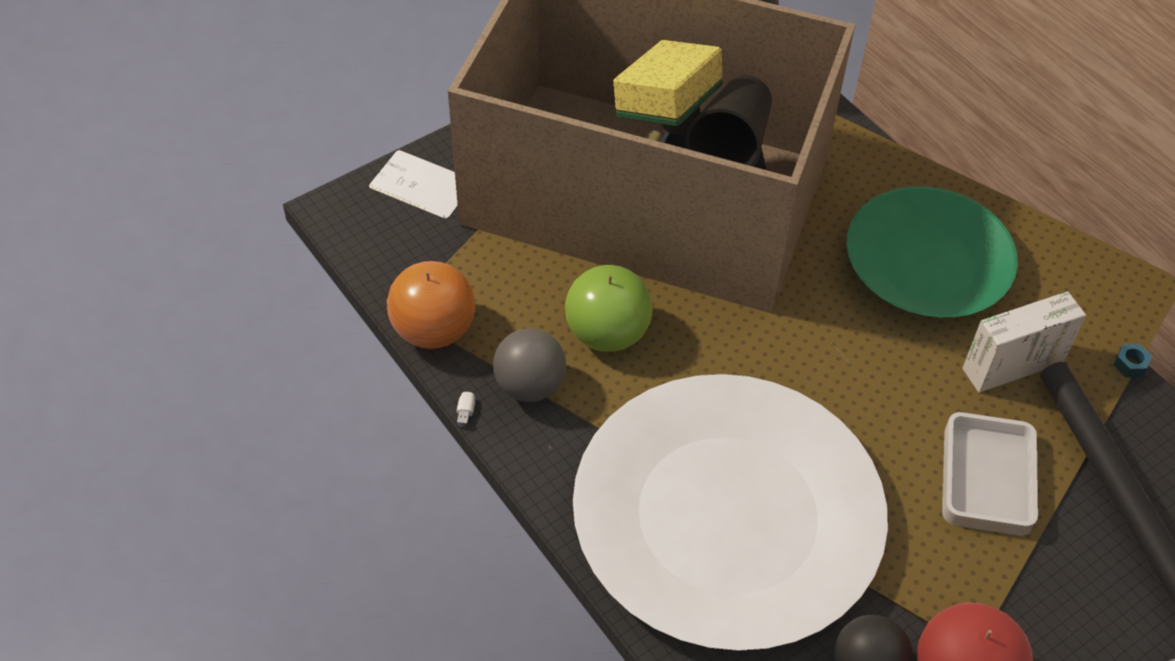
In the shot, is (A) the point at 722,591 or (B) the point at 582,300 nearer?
(A) the point at 722,591

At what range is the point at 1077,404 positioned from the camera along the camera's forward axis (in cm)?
121.9

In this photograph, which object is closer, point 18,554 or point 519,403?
point 519,403

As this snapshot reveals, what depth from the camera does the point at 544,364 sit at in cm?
119.9

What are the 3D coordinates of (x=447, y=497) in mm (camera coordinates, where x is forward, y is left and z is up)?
(2054, 196, -233)

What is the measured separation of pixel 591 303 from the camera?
1.23 m

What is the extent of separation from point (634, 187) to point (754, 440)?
23.4 centimetres

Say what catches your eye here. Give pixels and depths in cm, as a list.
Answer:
- box [1023, 341]: 121.1 cm
- ball [530, 365]: 119.6 cm

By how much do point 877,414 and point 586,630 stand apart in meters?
0.81

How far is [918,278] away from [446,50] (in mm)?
1452

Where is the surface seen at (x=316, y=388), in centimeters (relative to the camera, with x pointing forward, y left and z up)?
(215.9, 39.8, -8.6)

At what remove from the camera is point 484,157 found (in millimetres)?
1270

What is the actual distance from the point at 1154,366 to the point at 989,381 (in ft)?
1.71

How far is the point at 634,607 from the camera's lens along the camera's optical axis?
1109mm

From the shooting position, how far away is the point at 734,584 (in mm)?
1139

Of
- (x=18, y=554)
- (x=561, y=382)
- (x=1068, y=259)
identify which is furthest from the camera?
(x=18, y=554)

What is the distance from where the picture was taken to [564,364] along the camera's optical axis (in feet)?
4.00

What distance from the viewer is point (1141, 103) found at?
1.50m
